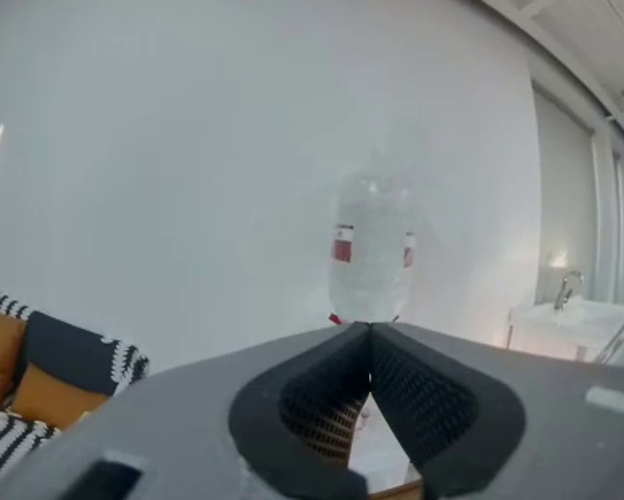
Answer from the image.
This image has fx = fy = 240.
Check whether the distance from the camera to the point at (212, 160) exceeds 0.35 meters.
yes

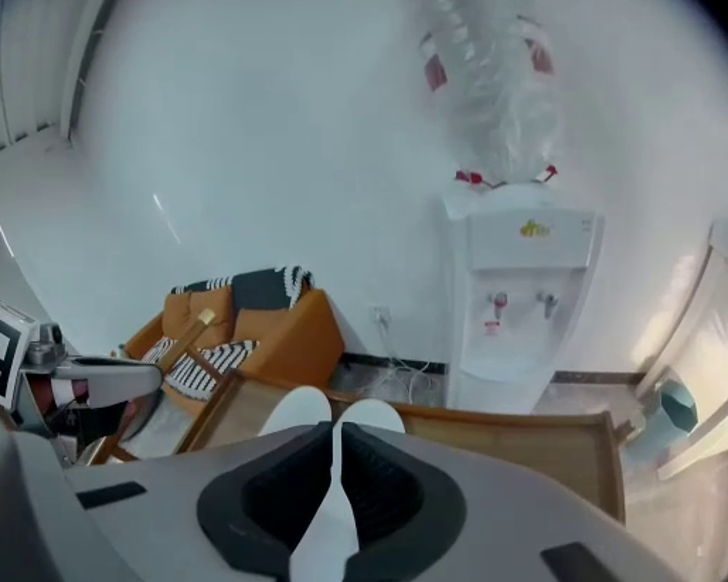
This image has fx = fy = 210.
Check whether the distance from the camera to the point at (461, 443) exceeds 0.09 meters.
yes

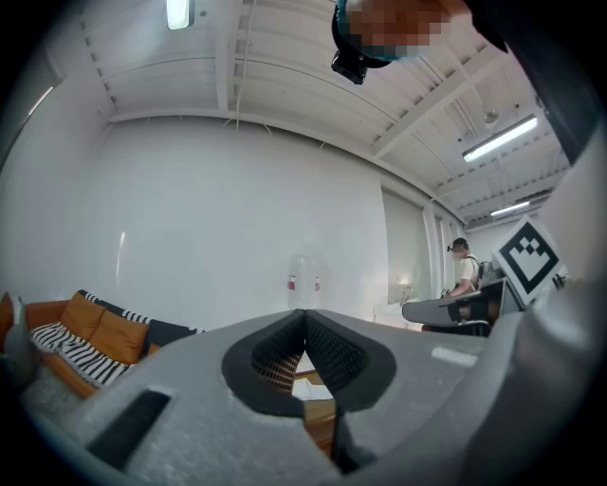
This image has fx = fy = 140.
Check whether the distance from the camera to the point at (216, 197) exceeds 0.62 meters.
yes

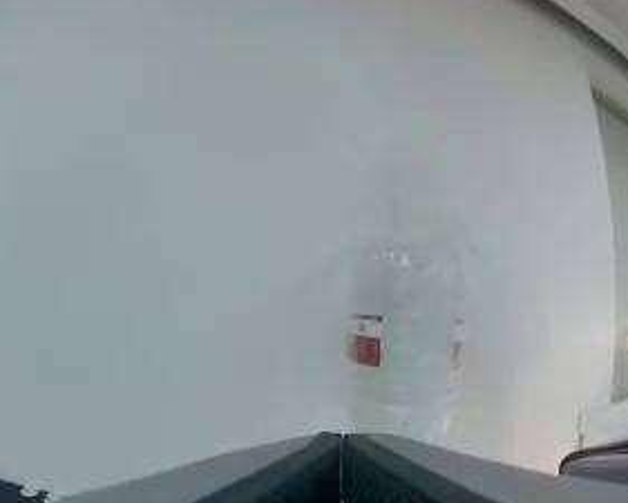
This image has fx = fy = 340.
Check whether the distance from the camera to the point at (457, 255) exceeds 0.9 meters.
no

